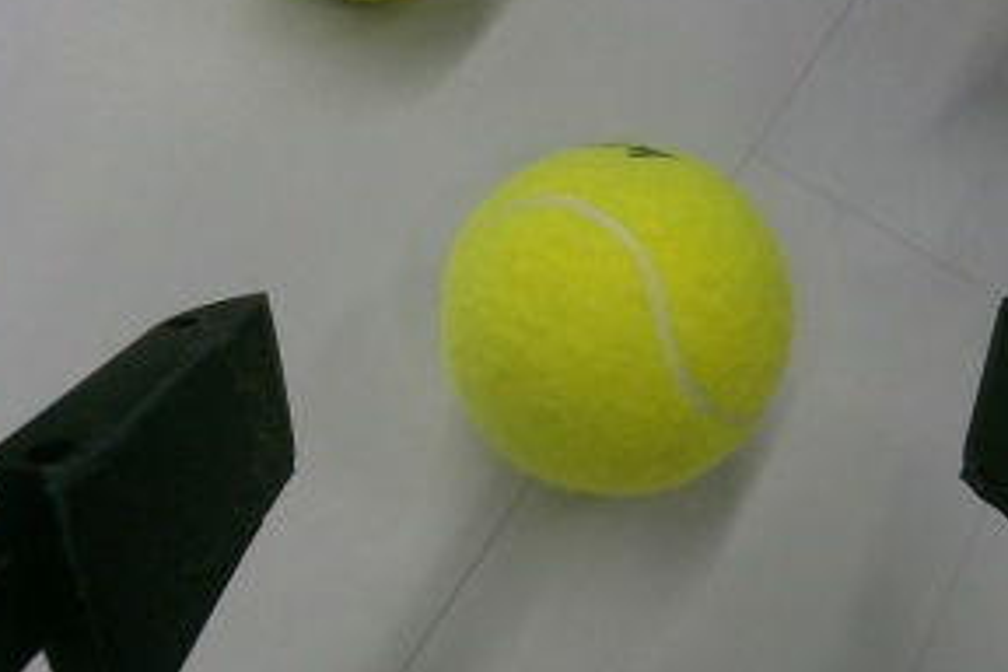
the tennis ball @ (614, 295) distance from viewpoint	11.6 cm
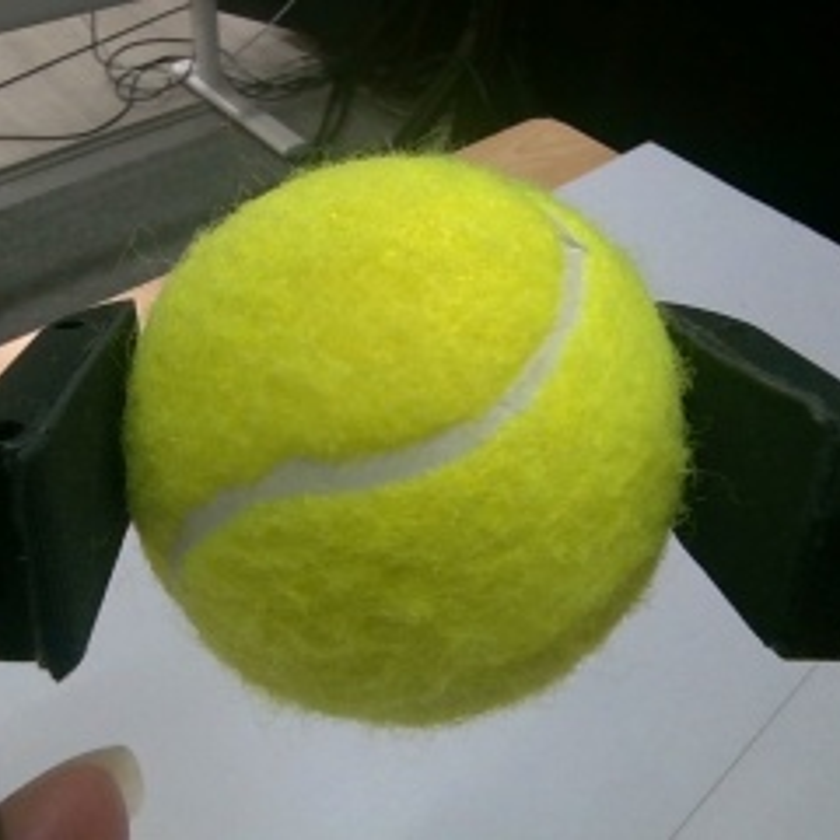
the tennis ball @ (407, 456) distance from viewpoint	7.6 cm
